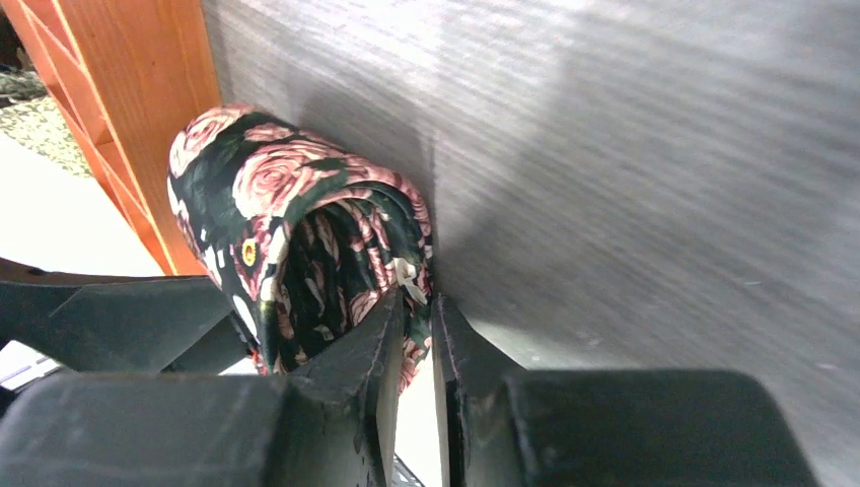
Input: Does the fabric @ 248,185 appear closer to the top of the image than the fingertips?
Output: Yes
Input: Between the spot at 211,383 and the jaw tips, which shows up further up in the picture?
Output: The jaw tips
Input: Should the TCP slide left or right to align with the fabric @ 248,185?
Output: Left
